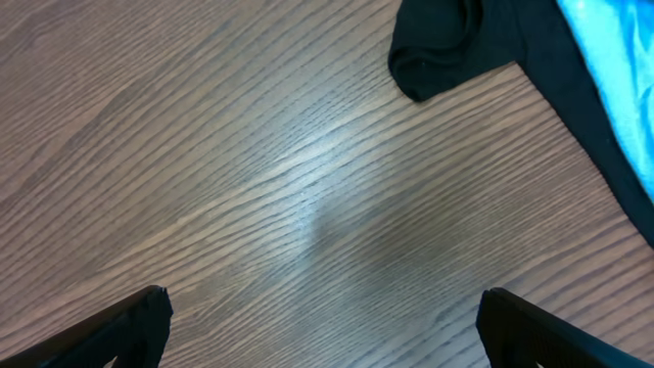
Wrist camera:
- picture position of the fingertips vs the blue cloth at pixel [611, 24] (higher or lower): Lower.
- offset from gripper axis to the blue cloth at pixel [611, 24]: 20 centimeters to the right; 8 centimeters up.
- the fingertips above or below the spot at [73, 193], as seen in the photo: Below.
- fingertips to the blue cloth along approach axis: 18 centimeters.
